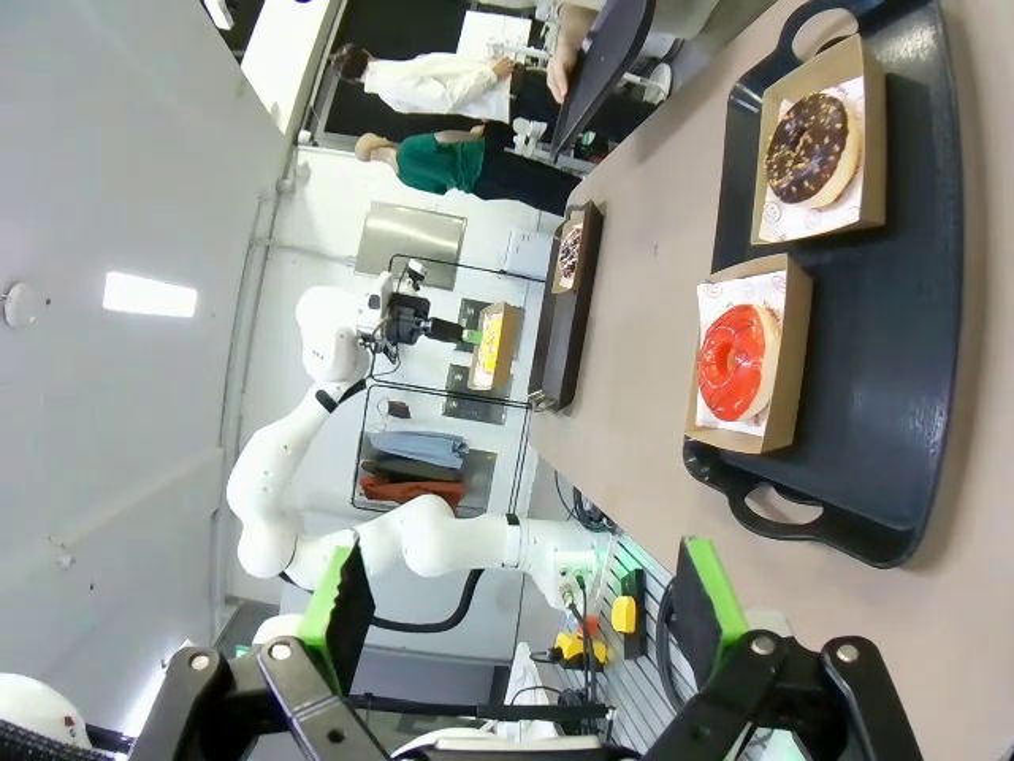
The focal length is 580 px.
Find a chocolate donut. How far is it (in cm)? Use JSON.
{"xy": [811, 159], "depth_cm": 33.8}
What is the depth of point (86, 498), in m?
2.058
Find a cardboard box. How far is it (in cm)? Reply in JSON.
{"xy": [780, 428], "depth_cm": 37.4}
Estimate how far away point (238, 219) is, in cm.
347.9
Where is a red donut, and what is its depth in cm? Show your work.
Location: (737, 363)
Edges: (727, 421), (747, 305)
Span in the image = √((747 - 727)² + (421 - 305)²) = 118 px
True span ≈ 8.8 cm
Depth = focal length · true span / span in the image = 580 · 8.8 / 118 = 43.3 cm
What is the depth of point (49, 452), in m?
1.752
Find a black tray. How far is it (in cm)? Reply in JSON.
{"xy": [864, 460], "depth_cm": 30.7}
